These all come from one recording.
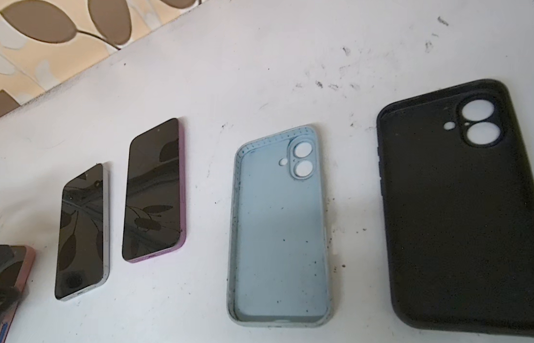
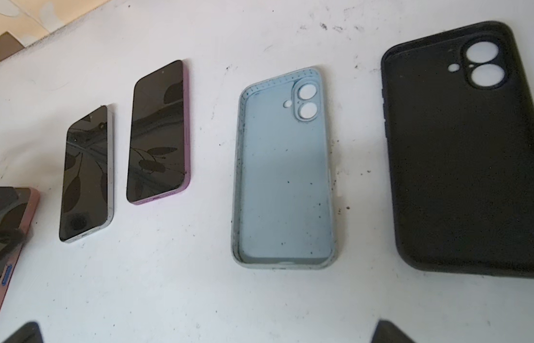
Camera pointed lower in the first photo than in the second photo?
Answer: no
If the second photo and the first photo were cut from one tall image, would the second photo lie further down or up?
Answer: down
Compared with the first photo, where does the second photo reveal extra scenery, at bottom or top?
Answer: bottom
